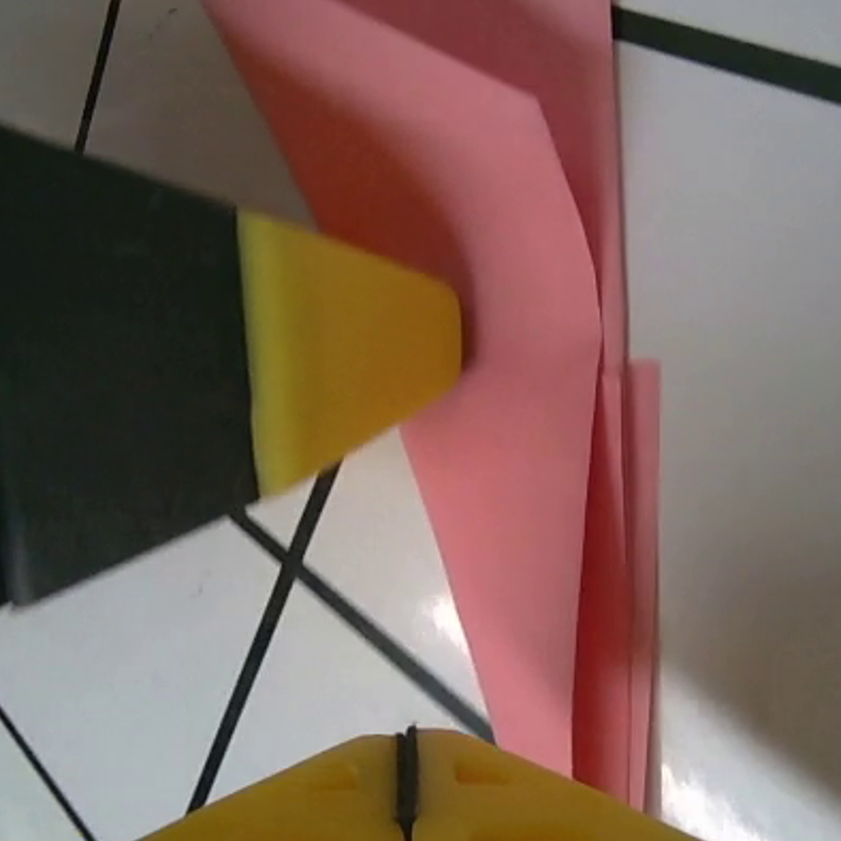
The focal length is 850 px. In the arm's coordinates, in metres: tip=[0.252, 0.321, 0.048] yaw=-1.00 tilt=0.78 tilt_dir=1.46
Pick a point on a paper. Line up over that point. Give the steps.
Paper: pixel (430, 86)
Where the gripper would land: (566, 701)
Error right in the picture ~ -0.020 m
Error up in the picture ~ 0.093 m
Picture right, in the arm's axes = (cos(yaw), sin(yaw)) = (cos(-1.00), sin(-1.00)) = (0.540, -0.841)
Picture up, in the arm's axes = (-sin(yaw), cos(yaw)) = (0.841, 0.540)
Move = error right * picture right + error up * picture up = -0.020 * (0.540, -0.841) + 0.093 * (0.841, 0.540) = (0.067, 0.067) m
Target = tip + move = (0.252, 0.321) + (0.067, 0.067) = (0.319, 0.388) m
Length of the move = sqrt(0.067**2 + 0.067**2) = 0.095 m
Lined up to begin with (within 0.02 m)? 0.095 >= 0.02, so no
